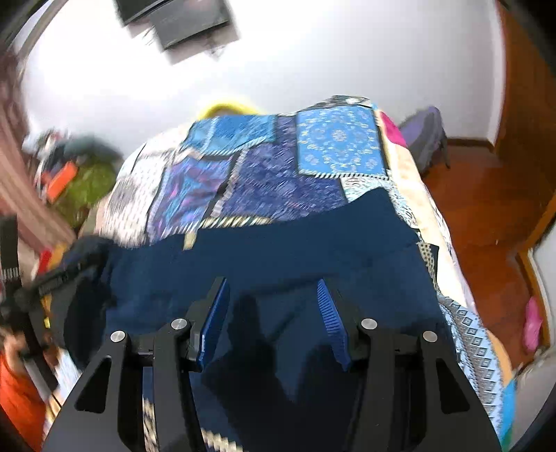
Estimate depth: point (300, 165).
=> 41.8 centimeters
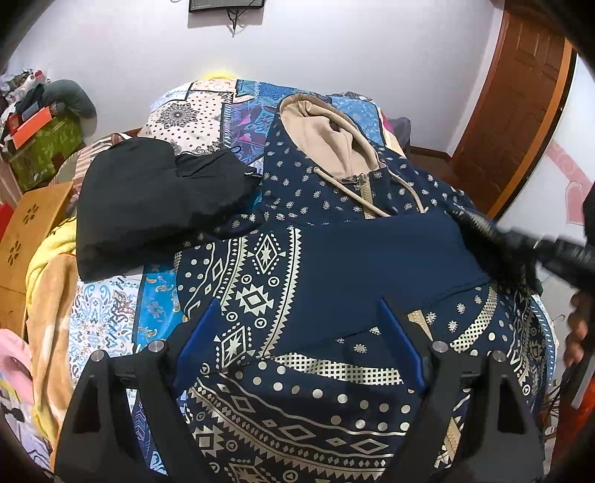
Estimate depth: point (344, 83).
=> 120.6 centimeters
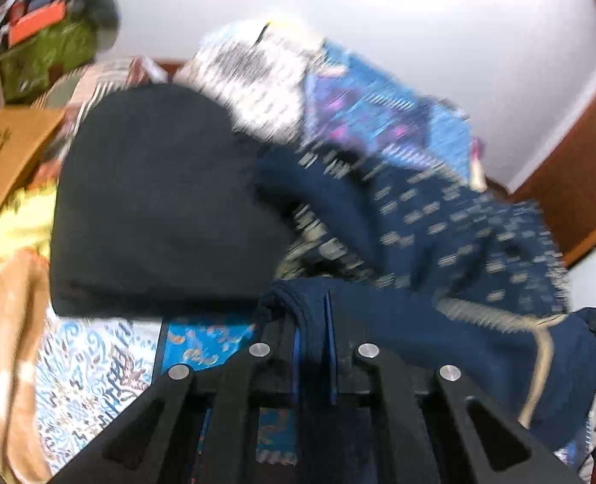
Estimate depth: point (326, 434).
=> 8.2 centimeters
